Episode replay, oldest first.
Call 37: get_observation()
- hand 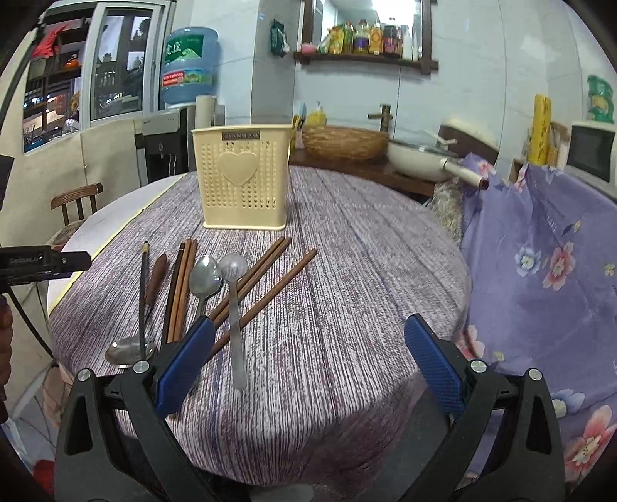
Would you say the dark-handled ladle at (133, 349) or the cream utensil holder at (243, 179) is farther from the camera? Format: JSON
{"result": "cream utensil holder"}
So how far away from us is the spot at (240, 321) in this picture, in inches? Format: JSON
{"result_in": 7.8}
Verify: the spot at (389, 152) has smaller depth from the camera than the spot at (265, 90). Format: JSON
{"result": true}
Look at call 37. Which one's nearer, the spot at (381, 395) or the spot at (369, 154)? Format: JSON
{"result": "spot at (381, 395)"}
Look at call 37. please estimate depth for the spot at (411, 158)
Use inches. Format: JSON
{"result_in": 28.2}
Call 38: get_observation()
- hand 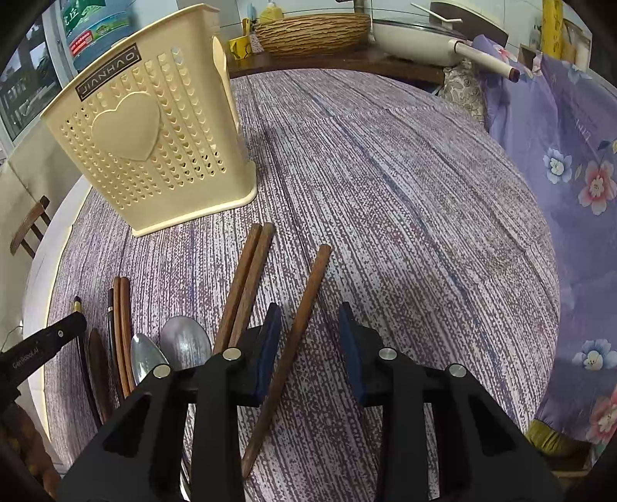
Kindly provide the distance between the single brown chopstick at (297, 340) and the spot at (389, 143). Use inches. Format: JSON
{"result_in": 8.0}
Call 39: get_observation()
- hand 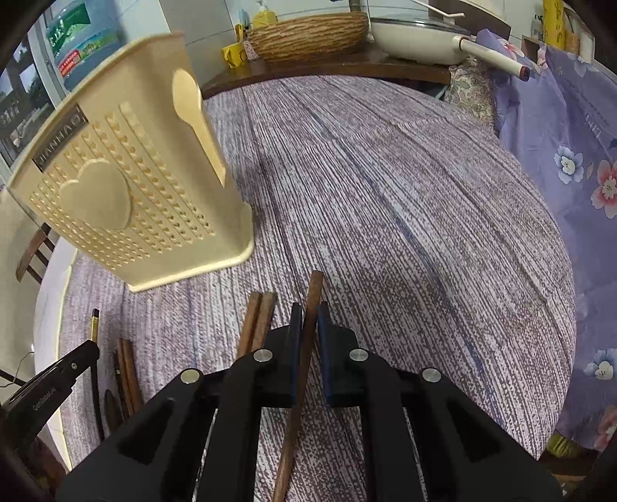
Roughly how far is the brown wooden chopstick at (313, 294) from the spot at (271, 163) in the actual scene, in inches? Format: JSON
{"result_in": 6.0}
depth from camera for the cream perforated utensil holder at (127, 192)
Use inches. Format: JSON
{"result_in": 3.8}
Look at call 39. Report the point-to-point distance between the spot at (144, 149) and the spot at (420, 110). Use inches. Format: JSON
{"result_in": 12.9}
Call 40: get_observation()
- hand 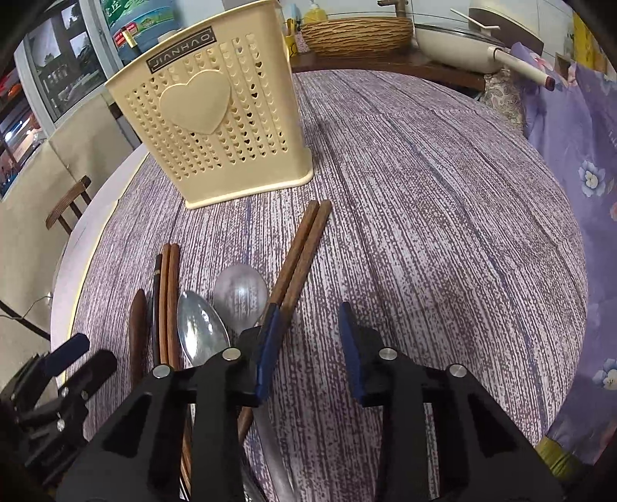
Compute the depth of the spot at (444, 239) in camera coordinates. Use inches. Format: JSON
{"result_in": 5.6}
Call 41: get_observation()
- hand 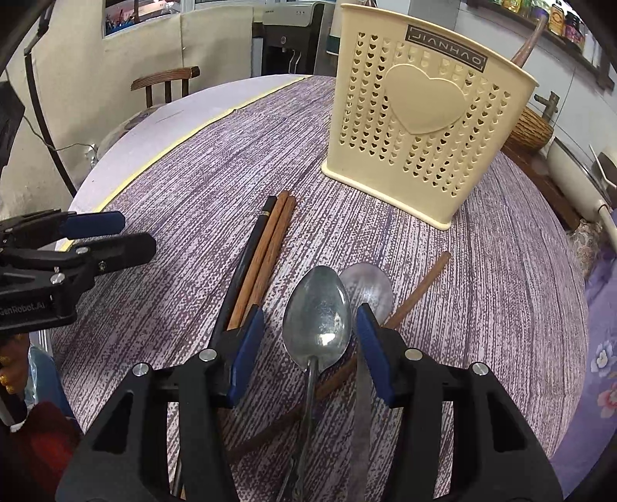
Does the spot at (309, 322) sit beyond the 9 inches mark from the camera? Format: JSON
{"result": false}
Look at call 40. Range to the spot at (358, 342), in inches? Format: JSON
{"result_in": 3.3}
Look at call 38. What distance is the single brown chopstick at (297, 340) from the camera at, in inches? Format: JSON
{"result_in": 4.8}
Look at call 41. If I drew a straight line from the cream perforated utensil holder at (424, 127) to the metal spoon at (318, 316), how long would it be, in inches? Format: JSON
{"result_in": 5.6}
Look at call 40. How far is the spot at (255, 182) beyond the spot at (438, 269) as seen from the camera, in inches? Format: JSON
{"result_in": 2.7}
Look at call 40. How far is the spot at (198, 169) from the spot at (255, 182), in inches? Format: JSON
{"result_in": 2.1}
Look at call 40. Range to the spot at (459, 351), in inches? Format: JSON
{"result_in": 4.0}
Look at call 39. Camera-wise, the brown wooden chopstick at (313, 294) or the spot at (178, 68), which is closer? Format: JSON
{"result": "spot at (178, 68)"}
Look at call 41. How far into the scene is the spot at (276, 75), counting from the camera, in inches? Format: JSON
{"result_in": 17.4}
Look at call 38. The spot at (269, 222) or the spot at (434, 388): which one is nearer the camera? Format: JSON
{"result": "spot at (434, 388)"}
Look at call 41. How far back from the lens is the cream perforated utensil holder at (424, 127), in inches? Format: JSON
{"result_in": 5.4}
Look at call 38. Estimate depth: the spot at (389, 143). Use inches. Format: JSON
{"result_in": 8.5}
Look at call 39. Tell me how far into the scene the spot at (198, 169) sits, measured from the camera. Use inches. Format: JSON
{"result_in": 4.2}
